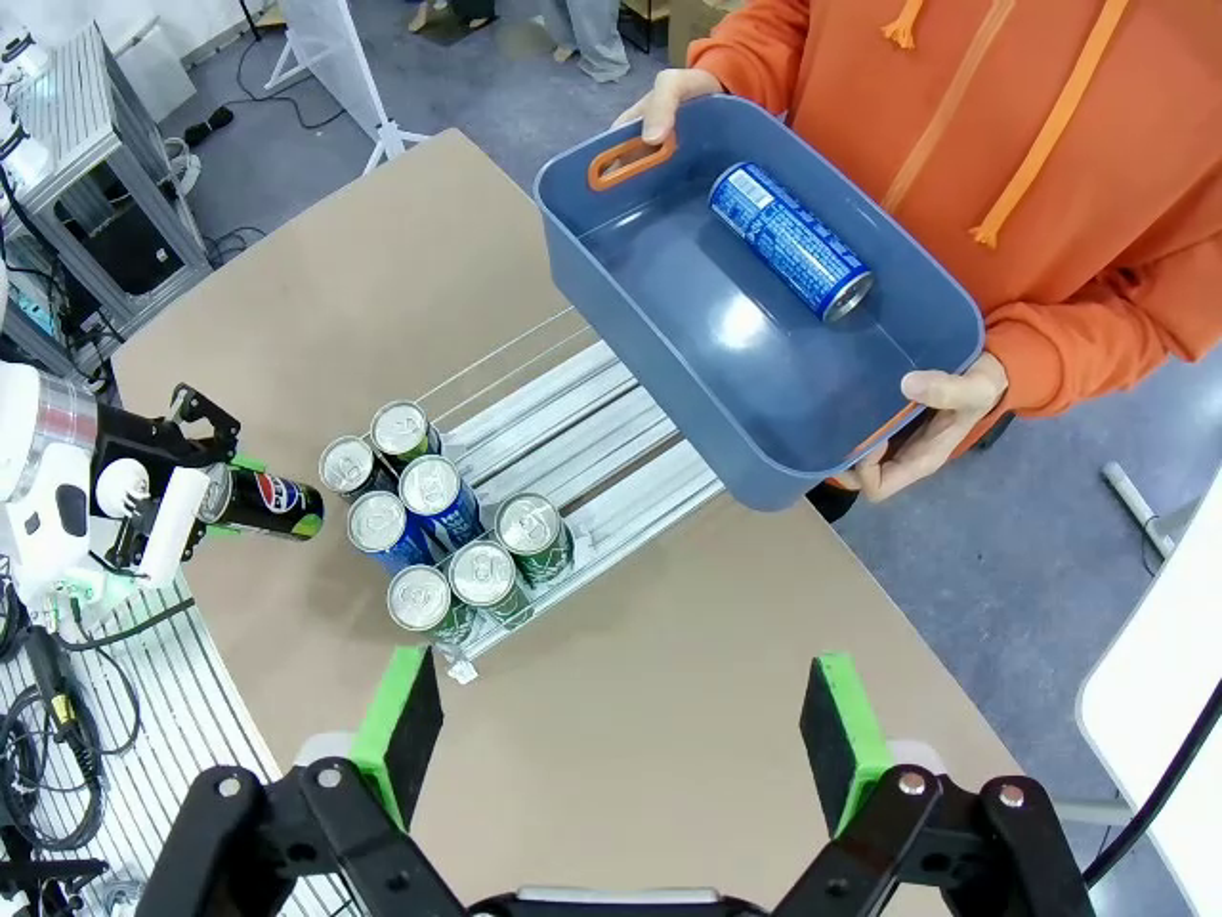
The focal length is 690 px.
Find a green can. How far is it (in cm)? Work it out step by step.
Pixel: (531, 530)
Edges: (512, 553), (562, 520)
Size in pixels = sqrt((562 - 512)^2 + (553 - 520)^2) = 60 px
Real size ≈ 4.6 cm
Distance from the camera = focal length * real size / size in pixels = 690 * 4.6 / 60 = 52.9 cm
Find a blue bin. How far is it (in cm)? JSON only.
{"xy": [783, 396], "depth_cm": 49.6}
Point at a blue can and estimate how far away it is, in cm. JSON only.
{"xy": [384, 533], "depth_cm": 53.1}
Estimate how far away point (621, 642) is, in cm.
63.6
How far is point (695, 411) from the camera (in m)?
0.434
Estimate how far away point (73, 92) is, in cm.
127.5
